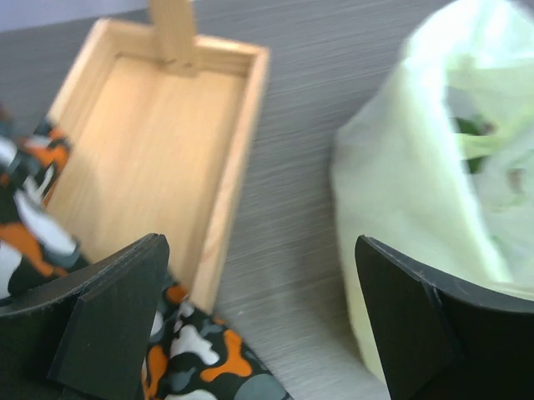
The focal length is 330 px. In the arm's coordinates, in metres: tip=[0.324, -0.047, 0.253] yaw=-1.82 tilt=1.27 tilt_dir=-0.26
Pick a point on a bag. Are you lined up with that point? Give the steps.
Bag: at (464, 208)
Spot straight below the gripper: (256, 298)
Gap right in the picture: about 0.135 m
Gap up in the picture: about 0.035 m
Picture right, in the arm's axes = (cos(yaw), sin(yaw)) = (cos(-1.82), sin(-1.82)) = (-0.247, -0.969)
Picture up, in the arm's axes = (-sin(yaw), cos(yaw)) = (0.969, -0.247)
Move = gap right * picture right + gap up * picture up = 0.135 * (-0.247, -0.969) + 0.035 * (0.969, -0.247) = (0.001, -0.139) m
Goal = tip + move = (0.324, -0.047) + (0.001, -0.139) = (0.325, -0.186) m
Length of the move = sqrt(0.001^2 + (-0.139)^2) = 0.139 m
Lined up (within 0.02 m)? 0.139 >= 0.02, so no
